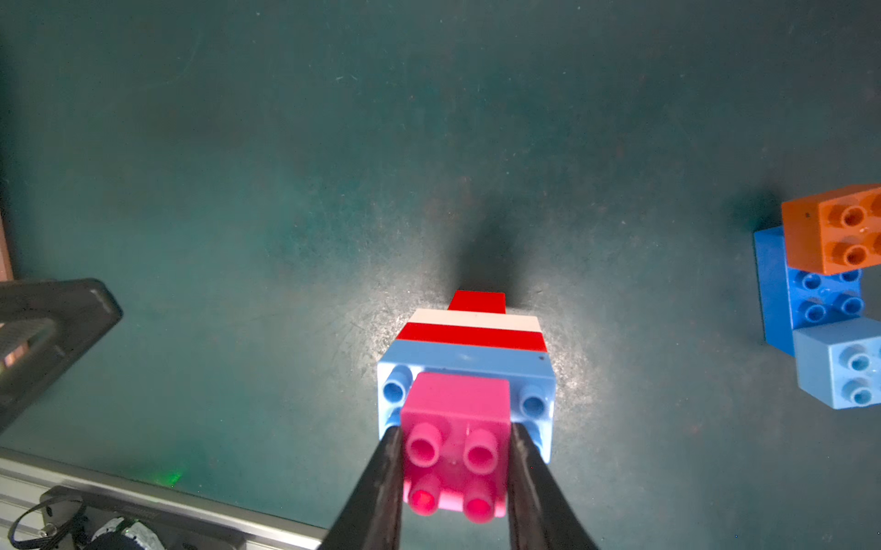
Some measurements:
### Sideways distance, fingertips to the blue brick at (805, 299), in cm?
18.6 right

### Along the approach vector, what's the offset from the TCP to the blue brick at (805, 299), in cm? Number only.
7.5

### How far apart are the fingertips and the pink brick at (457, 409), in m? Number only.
0.018

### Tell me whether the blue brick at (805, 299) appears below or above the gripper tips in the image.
above

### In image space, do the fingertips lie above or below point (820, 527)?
above

